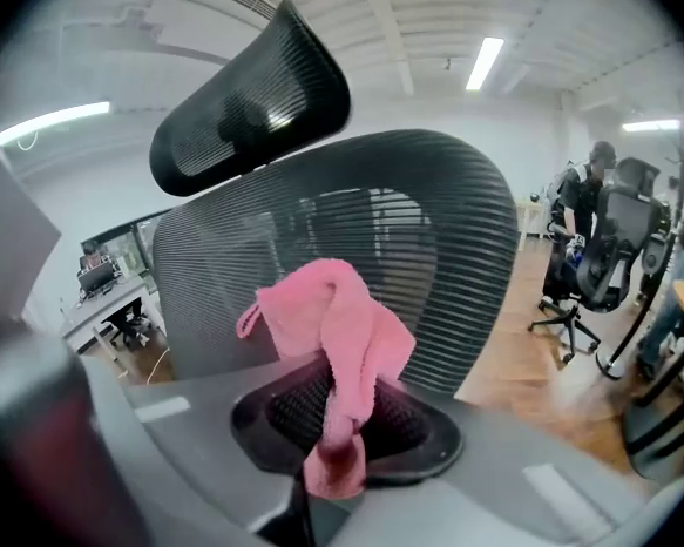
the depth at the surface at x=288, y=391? 6.3 cm
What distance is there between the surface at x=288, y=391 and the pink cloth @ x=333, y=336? 3.3 cm
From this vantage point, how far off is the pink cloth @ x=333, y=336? 8.5 cm
